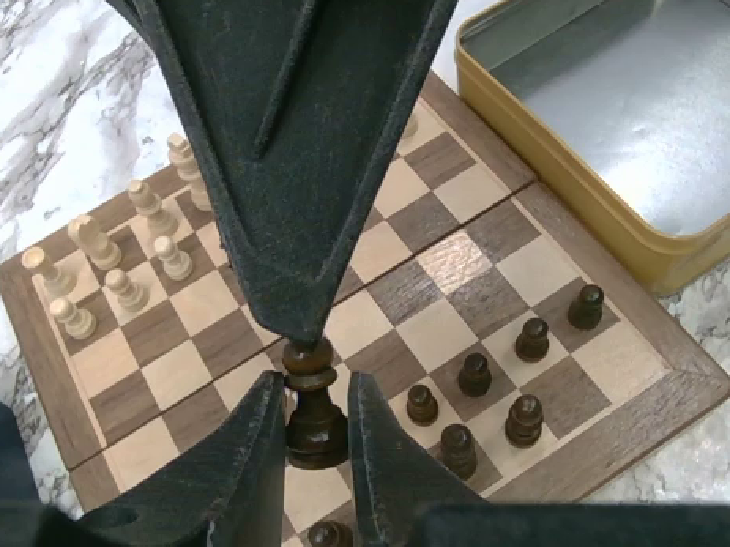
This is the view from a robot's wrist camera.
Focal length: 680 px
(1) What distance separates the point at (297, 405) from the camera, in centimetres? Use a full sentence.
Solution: The point at (297, 405) lies at roughly 14.2 cm from the camera.
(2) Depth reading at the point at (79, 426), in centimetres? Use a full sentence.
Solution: The distance between the camera and the point at (79, 426) comes out to 34.3 cm.
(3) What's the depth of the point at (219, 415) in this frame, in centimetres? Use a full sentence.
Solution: The point at (219, 415) appears at a camera distance of 33.5 cm.
